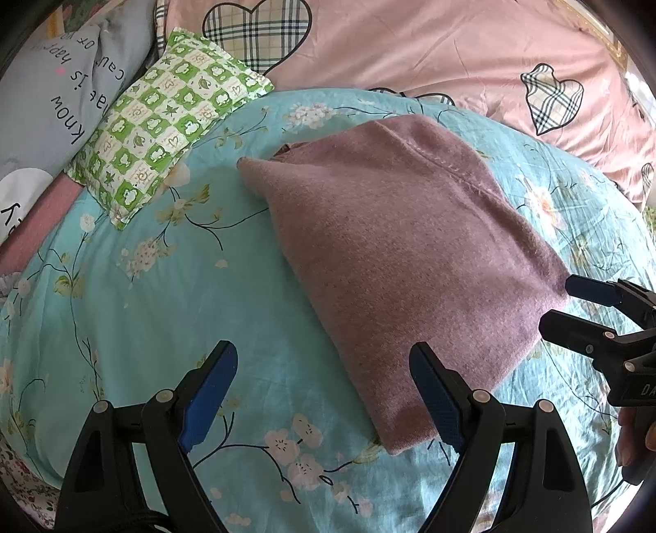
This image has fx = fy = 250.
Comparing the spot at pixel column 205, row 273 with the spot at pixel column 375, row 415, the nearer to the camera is the spot at pixel column 375, row 415.
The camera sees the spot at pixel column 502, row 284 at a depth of 16.6cm.
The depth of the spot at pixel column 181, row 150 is 32.7cm.
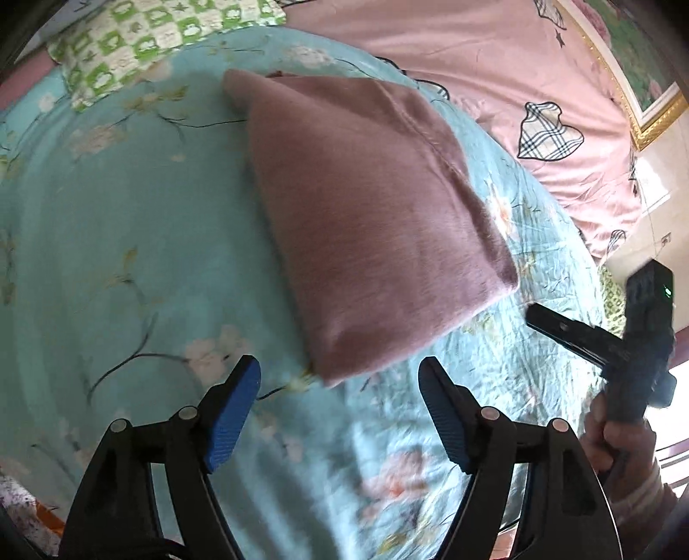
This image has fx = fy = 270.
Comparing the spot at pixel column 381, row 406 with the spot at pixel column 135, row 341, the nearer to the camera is the spot at pixel column 135, row 341.
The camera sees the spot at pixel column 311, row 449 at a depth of 15.5cm.
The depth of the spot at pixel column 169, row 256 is 16.1cm.
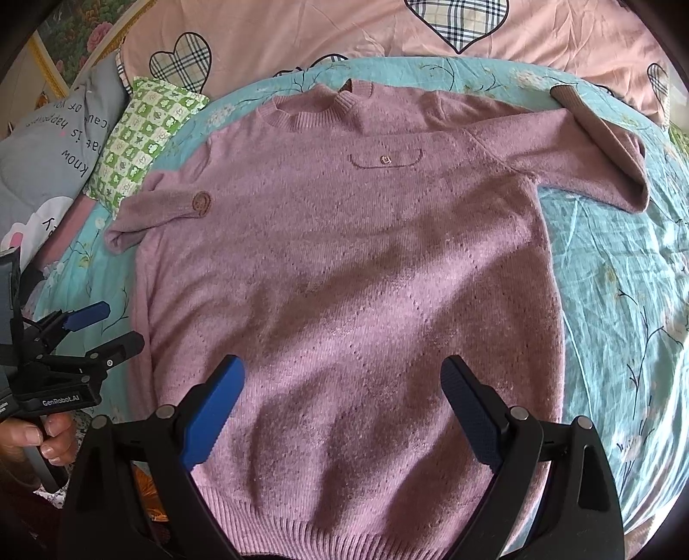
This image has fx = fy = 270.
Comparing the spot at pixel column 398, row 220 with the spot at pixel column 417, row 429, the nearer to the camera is the spot at pixel column 417, row 429.
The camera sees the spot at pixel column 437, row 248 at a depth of 18.8cm.
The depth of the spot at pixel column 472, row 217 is 19.9cm.
